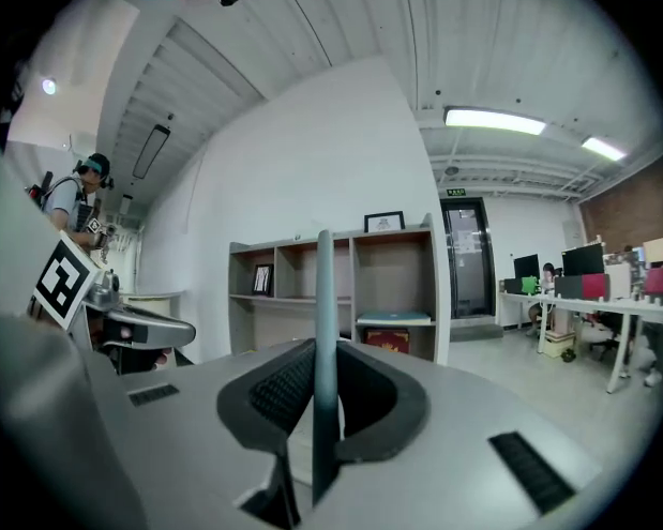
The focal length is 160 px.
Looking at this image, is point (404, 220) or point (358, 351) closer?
point (358, 351)

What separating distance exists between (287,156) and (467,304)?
355.2 centimetres

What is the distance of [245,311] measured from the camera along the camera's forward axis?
79.0 cm

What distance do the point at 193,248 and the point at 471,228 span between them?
165.84 inches

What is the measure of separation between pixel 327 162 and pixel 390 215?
430 millimetres

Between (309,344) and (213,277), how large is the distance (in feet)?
3.880

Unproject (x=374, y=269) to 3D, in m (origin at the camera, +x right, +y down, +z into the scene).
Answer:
(0.165, 0.017, 0.610)

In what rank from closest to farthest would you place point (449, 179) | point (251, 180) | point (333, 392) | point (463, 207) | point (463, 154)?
point (333, 392), point (251, 180), point (463, 154), point (449, 179), point (463, 207)

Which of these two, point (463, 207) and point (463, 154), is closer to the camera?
point (463, 154)

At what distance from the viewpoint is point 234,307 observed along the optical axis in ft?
2.384

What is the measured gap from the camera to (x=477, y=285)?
244.7 centimetres

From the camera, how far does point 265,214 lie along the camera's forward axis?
2.747ft

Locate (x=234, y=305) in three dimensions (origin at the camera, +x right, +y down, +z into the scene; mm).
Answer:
(-490, 206, 727)

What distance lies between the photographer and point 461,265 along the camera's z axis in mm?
2606

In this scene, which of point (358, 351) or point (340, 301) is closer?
point (358, 351)

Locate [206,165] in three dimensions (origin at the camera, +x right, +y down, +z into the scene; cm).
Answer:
(-130.0, -103.8, 126.2)

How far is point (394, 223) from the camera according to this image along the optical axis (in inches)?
22.75

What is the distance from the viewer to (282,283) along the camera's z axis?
2.115ft

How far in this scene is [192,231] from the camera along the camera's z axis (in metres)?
1.174

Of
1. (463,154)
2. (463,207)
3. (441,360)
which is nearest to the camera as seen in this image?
(441,360)

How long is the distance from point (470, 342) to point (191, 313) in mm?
3698

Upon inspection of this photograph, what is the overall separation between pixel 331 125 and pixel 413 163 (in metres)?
0.525

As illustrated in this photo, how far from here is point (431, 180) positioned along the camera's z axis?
552 mm
